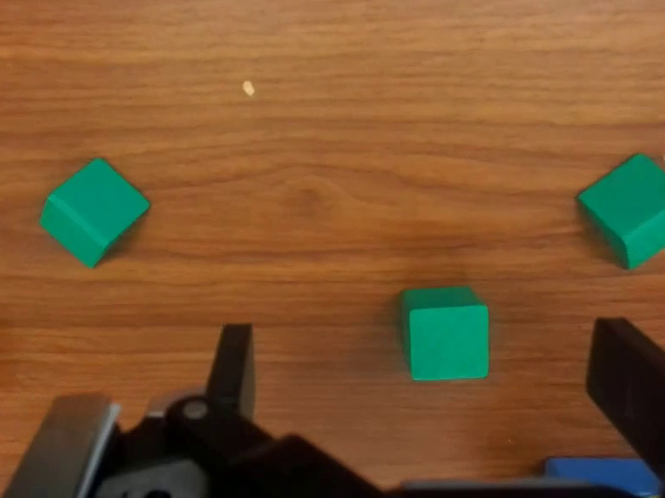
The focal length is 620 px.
The real-world width of the green cube at pixel (94, 205) is close to 1.4 inches.
Relative to the camera, the green cube at pixel (94, 205) sits at a depth of 9.8 inches.
